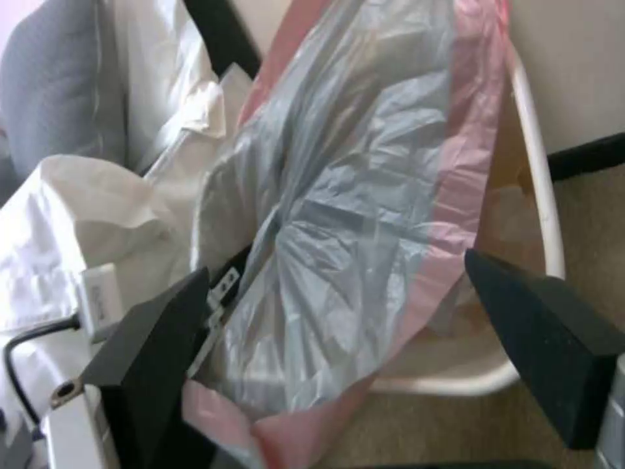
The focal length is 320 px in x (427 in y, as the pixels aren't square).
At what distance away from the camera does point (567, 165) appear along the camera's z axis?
25.68 inches

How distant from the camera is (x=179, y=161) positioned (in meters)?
0.60

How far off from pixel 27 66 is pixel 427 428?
2.821ft

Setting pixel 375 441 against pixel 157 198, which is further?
pixel 375 441

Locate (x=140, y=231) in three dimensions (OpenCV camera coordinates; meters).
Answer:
(-0.232, -0.004, 0.423)

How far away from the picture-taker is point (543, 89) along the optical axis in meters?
0.59

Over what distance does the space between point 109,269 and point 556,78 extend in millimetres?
762

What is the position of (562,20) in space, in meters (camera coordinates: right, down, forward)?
(0.417, -0.269, 0.525)

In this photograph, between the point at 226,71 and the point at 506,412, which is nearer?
the point at 506,412

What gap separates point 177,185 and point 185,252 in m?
0.14

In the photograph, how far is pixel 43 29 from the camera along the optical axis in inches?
21.67

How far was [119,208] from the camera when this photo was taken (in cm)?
40.9

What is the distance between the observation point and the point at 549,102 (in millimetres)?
603

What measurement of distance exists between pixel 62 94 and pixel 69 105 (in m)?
0.02

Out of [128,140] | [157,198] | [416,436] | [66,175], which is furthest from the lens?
[128,140]

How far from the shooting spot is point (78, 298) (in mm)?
374

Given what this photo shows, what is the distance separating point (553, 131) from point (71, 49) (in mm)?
923

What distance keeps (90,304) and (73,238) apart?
0.06m

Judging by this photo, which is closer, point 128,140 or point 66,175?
point 66,175

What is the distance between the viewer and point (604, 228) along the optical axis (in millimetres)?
572

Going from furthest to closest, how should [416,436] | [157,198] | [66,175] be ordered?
[416,436]
[157,198]
[66,175]

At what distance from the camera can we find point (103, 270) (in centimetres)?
37.8

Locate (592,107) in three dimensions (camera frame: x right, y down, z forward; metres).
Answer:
(0.517, -0.177, 0.580)
